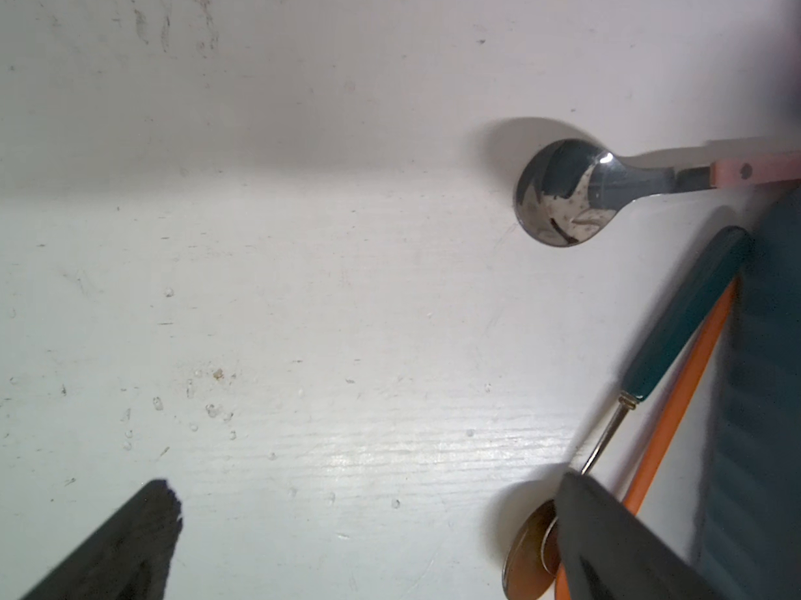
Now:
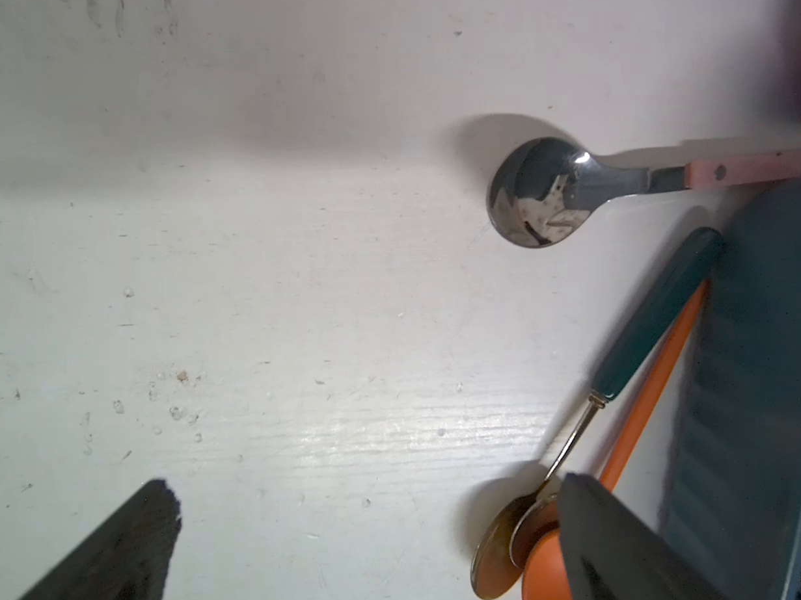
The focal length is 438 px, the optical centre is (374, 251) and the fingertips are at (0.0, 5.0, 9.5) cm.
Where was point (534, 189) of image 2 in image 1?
[560, 189]
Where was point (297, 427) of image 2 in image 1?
[328, 426]
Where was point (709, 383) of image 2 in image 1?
[742, 384]
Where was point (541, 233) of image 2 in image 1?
[568, 231]
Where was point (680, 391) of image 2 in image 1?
[713, 392]
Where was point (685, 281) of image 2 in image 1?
[714, 280]
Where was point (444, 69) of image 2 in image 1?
[469, 76]
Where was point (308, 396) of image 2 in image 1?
[339, 395]
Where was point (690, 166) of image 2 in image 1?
[714, 165]
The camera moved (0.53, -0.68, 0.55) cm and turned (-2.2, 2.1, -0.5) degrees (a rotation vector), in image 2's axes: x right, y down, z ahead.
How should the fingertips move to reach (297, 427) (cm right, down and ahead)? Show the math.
Same point in image 1: (328, 426)
Lens distortion: small
Corrected for the turn = (328, 426) rotated by (2.2, -2.1, 0.5) degrees = (311, 407)
Shift in y = 407 - 427 = -20 px
Pixels from centre = 407 - 251 = 156 px
Depth = (focal length * move down - pixels from centre * move ahead) / shift = (438 * (-0.68) - 156 * 0.55) / (-20) = (-297.84 - 85.8) / (-20) = -383.64 / (-20) = 19.2 cm
Right of the camera ≈ -3.4 cm
Down from the camera ≈ 7.2 cm
Offset = (right, down, depth) - fingertips = (-3.4, 7.2, 19.2) - (0.0, 5.0, 9.5) = (-3.4, 2.2, 9.7) cm
Between the fingers? no
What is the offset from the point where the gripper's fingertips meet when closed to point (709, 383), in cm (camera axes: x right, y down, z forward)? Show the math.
Same point in image 1: (742, 384)
Lens distortion: small
Corrected for the turn = (742, 384) rotated by (2.2, -2.1, 0.5) degrees = (711, 365)
Shift in y = 365 - 383 = -18 px
Pixels from centre = 365 - 251 = 114 px
Depth = (focal length * move down - pixels from centre * move ahead) / shift = (438 * (-0.68) - 114 * 0.55) / (-18) = (-297.84 - 62.7) / (-18) = -360.54 / (-18) = 20.0 cm
Right of the camera ≈ 15.3 cm
Down from the camera ≈ 5.7 cm
Offset = (right, down, depth) - fingertips = (15.3, 5.7, 20.0) - (0.0, 5.0, 9.5) = (15.3, 0.7, 10.5) cm
Between the fingers? no
